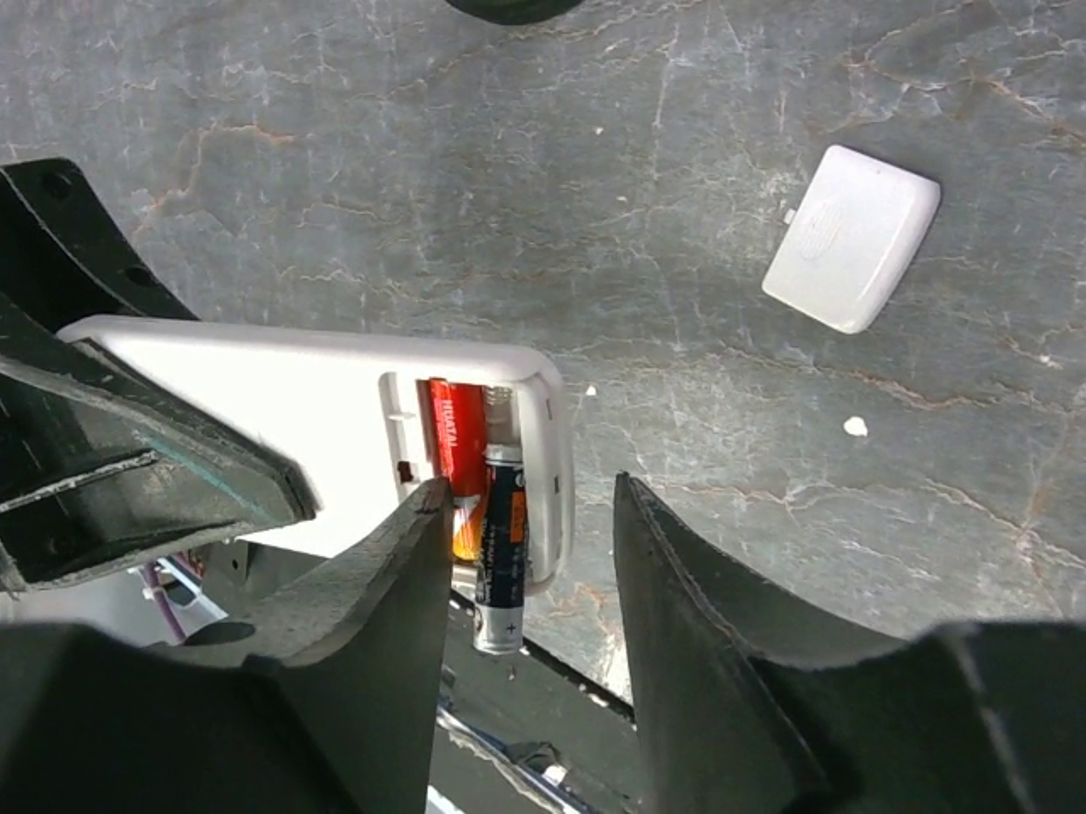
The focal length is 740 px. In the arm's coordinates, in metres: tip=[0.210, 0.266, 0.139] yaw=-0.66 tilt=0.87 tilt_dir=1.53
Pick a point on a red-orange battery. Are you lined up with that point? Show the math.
Red-orange battery: pixel (459, 445)
Where the gripper would land if it went straight down: (540, 489)
Error right in the picture ≈ -0.012 m
Error up in the picture ≈ 0.009 m
Picture right, in the arm's axes = (cos(yaw), sin(yaw)) = (cos(-0.66), sin(-0.66)) = (0.790, -0.613)
Picture up, in the arm's axes = (-sin(yaw), cos(yaw)) = (0.613, 0.790)
Move = error right × picture right + error up × picture up = -0.012 × (0.790, -0.613) + 0.009 × (0.613, 0.790) = (-0.004, 0.014) m
Goal = tip + move = (0.210, 0.266) + (-0.004, 0.014) = (0.206, 0.280) m
Length of the move = √((-0.004)² + 0.014²) = 0.015 m
Lined up (within 0.02 m)? 0.015 < 0.02, so yes
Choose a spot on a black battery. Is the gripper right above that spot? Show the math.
Black battery: pixel (499, 560)
Where the gripper would land if it went straight down: (540, 489)
Error right in the picture ≈ -0.003 m
Error up in the picture ≈ -0.014 m
Picture right, in the arm's axes = (cos(yaw), sin(yaw)) = (cos(-0.66), sin(-0.66)) = (0.790, -0.613)
Picture up, in the arm's axes = (-sin(yaw), cos(yaw)) = (0.613, 0.790)
Move = error right × picture right + error up × picture up = -0.003 × (0.790, -0.613) + (-0.014) × (0.613, 0.790) = (-0.011, -0.009) m
Goal = tip + move = (0.210, 0.266) + (-0.011, -0.009) = (0.199, 0.257) m
Length of the move = √((-0.011)² + (-0.009)²) = 0.014 m
Lined up (within 0.02 m)? 0.014 < 0.02, so yes
